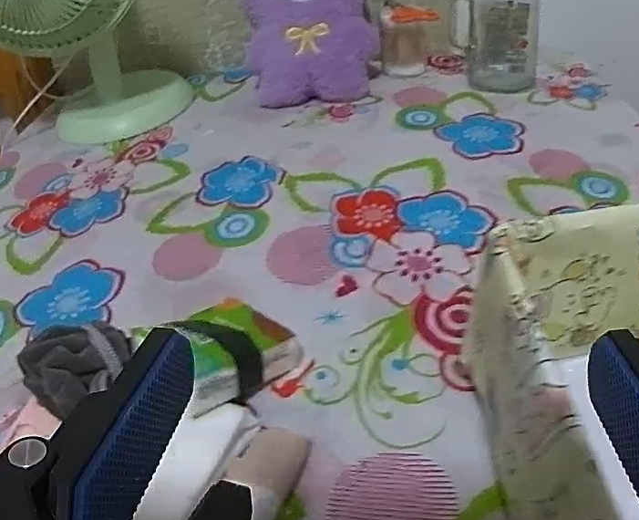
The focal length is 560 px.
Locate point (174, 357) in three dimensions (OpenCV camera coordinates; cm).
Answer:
(-3.0, 2.0, 11.2)

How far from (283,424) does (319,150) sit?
0.932ft

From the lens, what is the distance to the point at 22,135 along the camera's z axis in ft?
2.008

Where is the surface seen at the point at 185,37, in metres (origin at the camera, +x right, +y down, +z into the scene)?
(-0.180, -0.280, 0.673)

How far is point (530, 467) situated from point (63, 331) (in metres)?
0.227

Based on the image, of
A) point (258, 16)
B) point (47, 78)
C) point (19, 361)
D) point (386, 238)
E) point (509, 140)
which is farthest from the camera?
point (47, 78)

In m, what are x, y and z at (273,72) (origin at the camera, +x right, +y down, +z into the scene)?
(-0.050, -0.192, 0.559)

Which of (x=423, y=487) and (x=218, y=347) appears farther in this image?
(x=218, y=347)

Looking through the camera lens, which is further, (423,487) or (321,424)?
(321,424)

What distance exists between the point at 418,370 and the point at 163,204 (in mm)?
263

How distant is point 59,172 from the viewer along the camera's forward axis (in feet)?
1.704

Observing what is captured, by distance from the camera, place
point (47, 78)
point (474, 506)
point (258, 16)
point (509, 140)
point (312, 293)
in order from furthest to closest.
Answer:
1. point (47, 78)
2. point (258, 16)
3. point (509, 140)
4. point (312, 293)
5. point (474, 506)

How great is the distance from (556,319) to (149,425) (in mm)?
202

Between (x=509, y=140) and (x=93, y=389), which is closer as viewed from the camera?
(x=93, y=389)

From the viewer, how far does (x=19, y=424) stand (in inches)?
10.05

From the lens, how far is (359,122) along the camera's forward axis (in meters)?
0.533

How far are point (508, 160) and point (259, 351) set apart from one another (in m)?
0.283

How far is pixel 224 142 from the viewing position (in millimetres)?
529

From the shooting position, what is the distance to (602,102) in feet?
1.701

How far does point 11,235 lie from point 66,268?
9.1 centimetres

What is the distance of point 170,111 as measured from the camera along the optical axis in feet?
1.943

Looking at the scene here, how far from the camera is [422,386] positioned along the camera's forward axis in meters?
0.284

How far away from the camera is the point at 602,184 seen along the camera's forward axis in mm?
404
